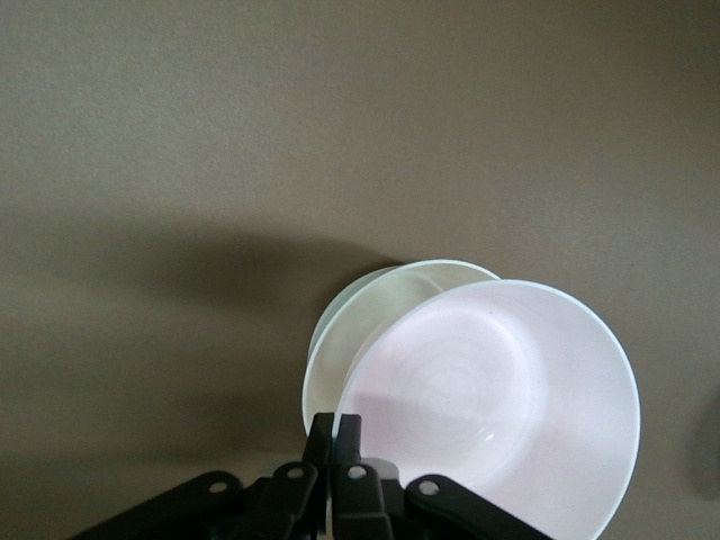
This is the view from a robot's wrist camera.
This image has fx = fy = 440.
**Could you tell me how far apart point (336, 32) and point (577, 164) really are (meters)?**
About 0.16 m.

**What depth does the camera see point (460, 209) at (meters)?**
About 0.24 m.

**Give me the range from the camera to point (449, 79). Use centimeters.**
About 22 cm.

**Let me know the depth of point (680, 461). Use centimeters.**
About 36 cm.

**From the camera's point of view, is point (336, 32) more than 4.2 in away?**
Yes.

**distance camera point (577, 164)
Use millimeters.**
About 258 mm.

